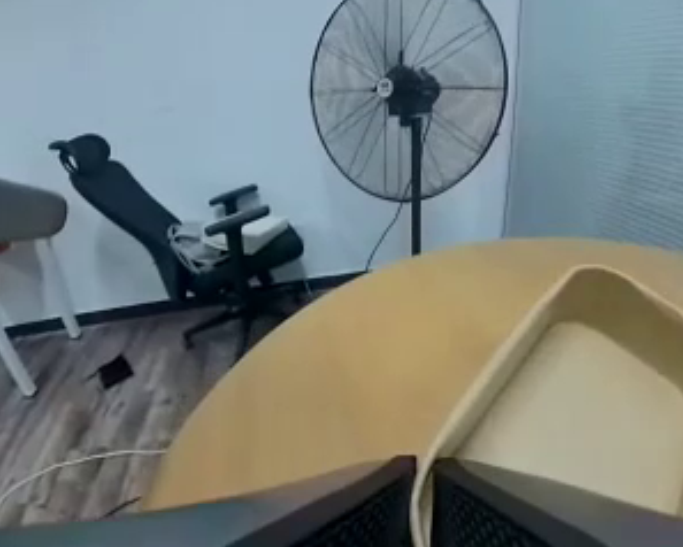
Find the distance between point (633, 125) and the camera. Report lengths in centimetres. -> 78.9
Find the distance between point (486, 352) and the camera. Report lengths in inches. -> 11.6
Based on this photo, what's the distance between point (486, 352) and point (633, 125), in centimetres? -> 104.8
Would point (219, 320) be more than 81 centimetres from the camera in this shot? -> Yes.
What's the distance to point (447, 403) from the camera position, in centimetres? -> 24.7
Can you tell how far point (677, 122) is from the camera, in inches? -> 24.9
